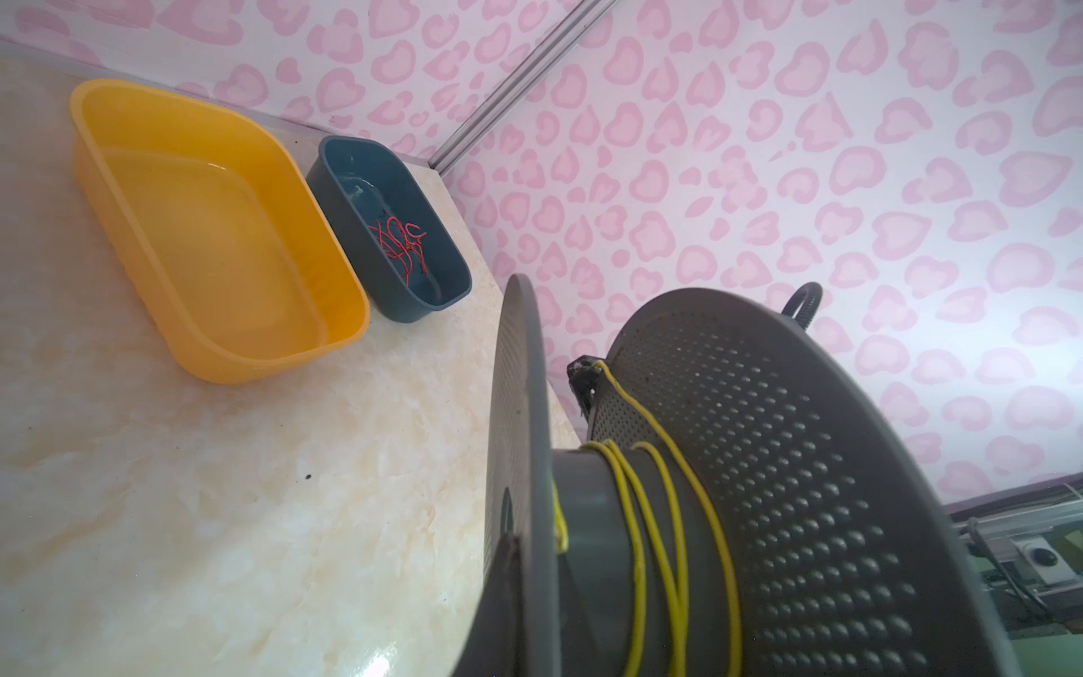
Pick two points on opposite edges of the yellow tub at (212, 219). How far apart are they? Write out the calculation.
Actual size ≈ 17.7 cm
Edges: (122, 263), (297, 169)
Apparent size = √((297 − 122)² + (263 − 169)²) = 199 px
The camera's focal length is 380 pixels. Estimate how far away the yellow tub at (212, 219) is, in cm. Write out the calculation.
Distance = focal length × actual size / apparent size = 380 × 17.7 / 199 = 33.8 cm
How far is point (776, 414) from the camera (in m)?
0.09
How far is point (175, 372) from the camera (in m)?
0.30
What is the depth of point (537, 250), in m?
0.83
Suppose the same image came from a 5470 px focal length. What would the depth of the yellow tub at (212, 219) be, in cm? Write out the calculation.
Distance = focal length × actual size / apparent size = 5470 × 17.7 / 199 = 486.5 cm
